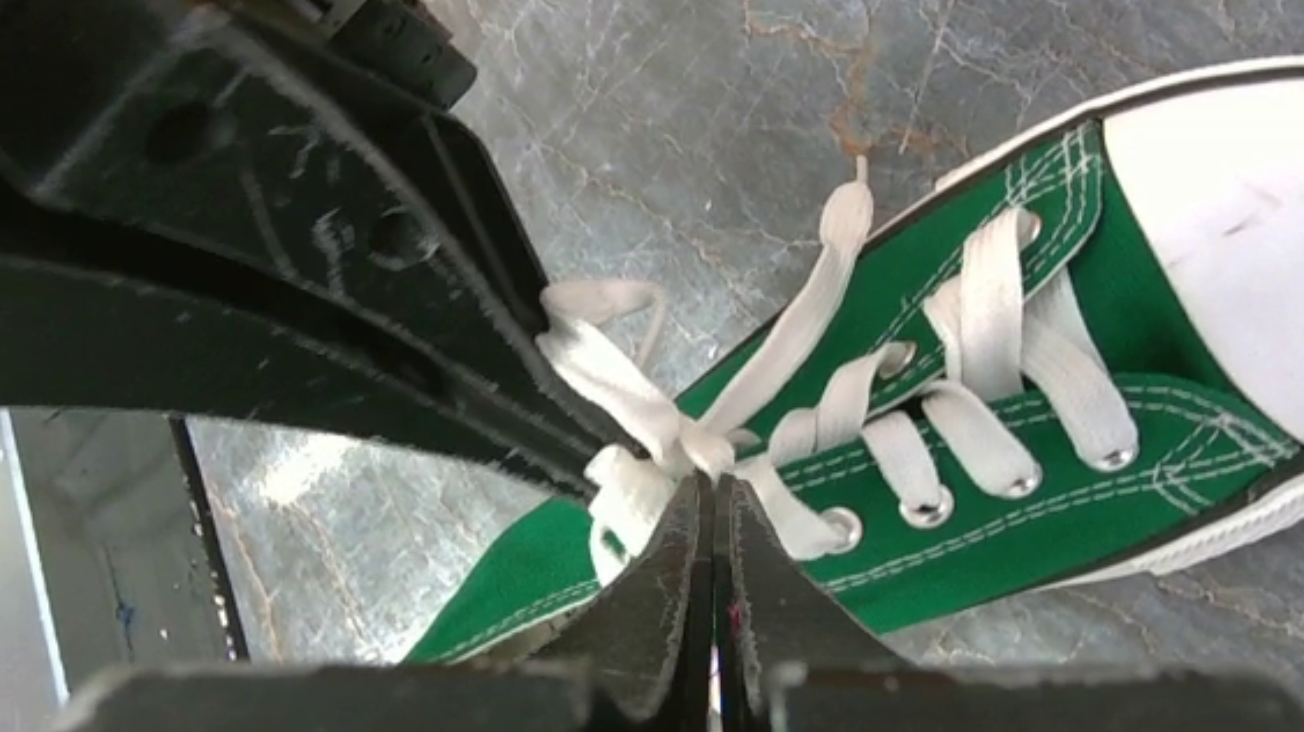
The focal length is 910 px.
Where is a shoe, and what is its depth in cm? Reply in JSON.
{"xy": [1163, 325], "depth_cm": 15.8}
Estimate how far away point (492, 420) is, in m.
0.144
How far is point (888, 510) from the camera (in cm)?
17.1
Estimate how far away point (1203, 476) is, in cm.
15.8
